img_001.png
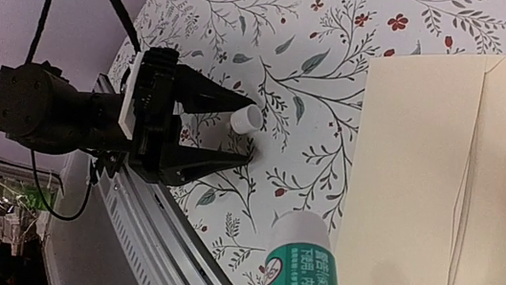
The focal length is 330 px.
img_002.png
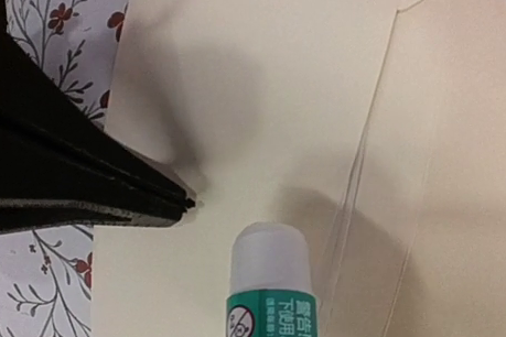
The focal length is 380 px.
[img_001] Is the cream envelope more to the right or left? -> right
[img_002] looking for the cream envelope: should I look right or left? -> right
